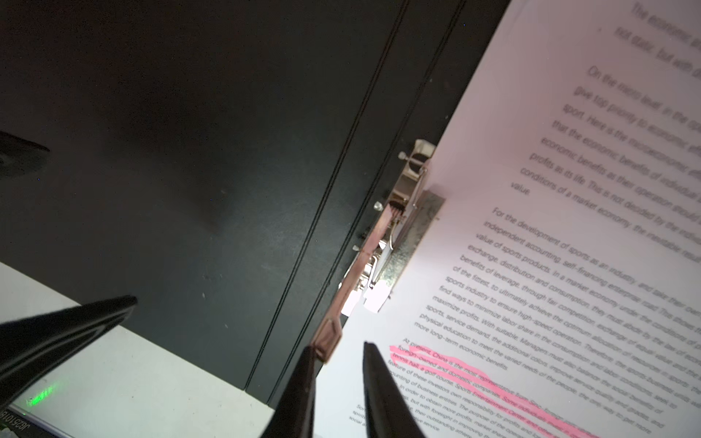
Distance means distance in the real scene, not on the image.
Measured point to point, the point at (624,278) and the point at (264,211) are 17.6 centimetres apart.
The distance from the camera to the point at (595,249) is 11.1 centimetres.
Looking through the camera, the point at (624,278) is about 11.3 centimetres away.
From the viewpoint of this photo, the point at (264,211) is 13.5 centimetres away.
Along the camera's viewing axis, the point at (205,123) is 12.5 centimetres out.
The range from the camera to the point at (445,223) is 11.9 centimetres.
